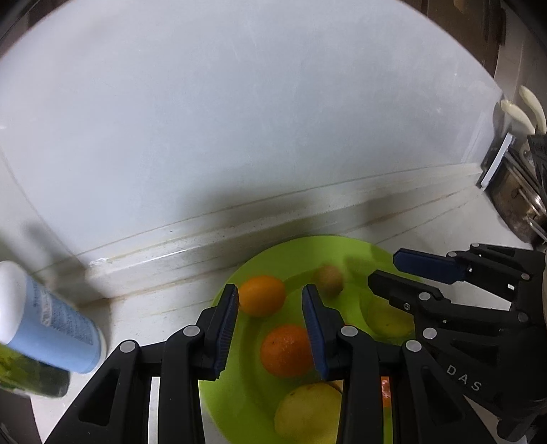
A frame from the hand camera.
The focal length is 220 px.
Input: Depth reading at the surface at column 116, row 260?
(a) 16 centimeters
(b) 7 centimeters
Output: a
Input: How far into the scene is the pale bench at column 158, row 306, counting from the camera?
(a) 18 centimeters
(b) 28 centimeters
Output: a
Input: Is distance camera to the surface at column 287, row 317 smaller than 10 centimeters?
(a) Yes
(b) No
Output: b
Input: Let me know the depth of the green plate at column 233, row 403.
(a) 21 centimeters
(b) 11 centimeters
Output: b
Input: depth of the orange at column 285, row 351
(a) 8 centimeters
(b) 12 centimeters
Output: b
Input: The surface at column 206, row 295 closer than 35 centimeters to the lens?
(a) Yes
(b) No
Output: a
